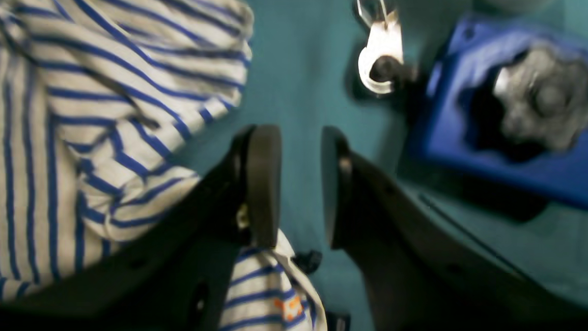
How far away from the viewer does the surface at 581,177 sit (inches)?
That's 6.8 inches.
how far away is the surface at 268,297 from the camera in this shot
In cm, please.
20.2 centimetres.
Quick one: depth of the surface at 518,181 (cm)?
The camera is 17.6 centimetres from the surface at 518,181.
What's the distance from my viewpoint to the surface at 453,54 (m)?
0.182 metres or so.
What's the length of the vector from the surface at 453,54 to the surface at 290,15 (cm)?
Looks like 11.6 centimetres.
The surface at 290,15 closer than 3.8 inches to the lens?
No
